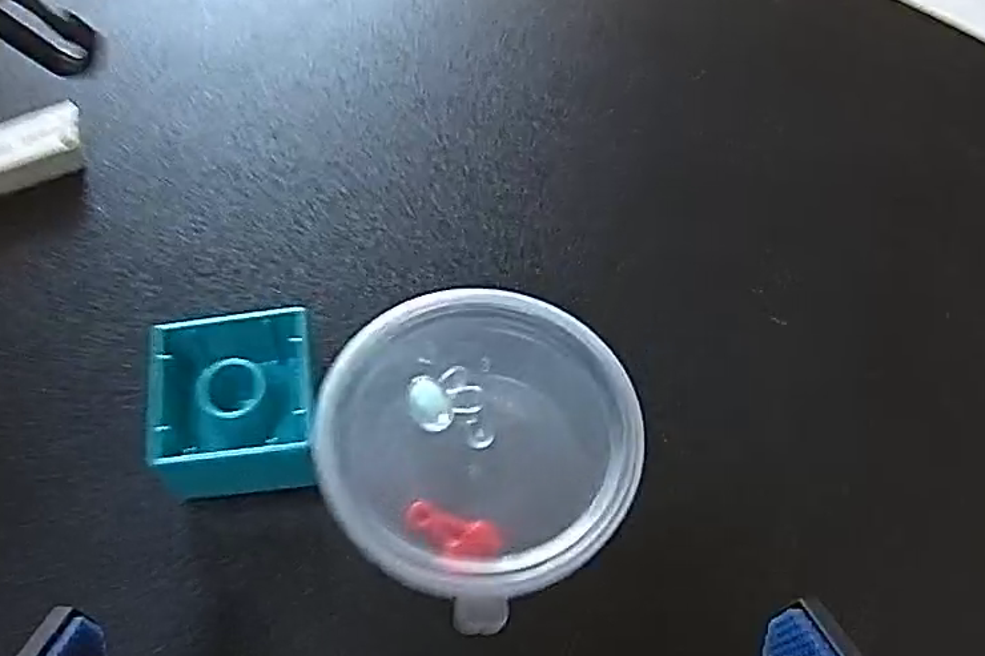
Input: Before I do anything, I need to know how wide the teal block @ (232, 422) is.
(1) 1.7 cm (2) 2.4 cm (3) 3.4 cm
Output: (3)
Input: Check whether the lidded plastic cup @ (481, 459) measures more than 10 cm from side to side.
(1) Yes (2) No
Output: (2)
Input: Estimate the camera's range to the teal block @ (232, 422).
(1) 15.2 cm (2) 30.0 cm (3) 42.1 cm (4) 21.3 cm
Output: (1)
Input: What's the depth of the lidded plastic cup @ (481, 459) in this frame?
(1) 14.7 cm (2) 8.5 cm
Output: (1)
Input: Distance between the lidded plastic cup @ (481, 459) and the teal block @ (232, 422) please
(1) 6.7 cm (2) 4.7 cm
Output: (2)
